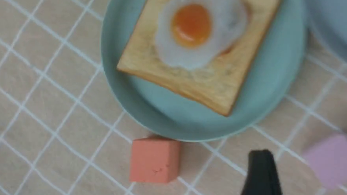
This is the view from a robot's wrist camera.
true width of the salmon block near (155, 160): 5 cm
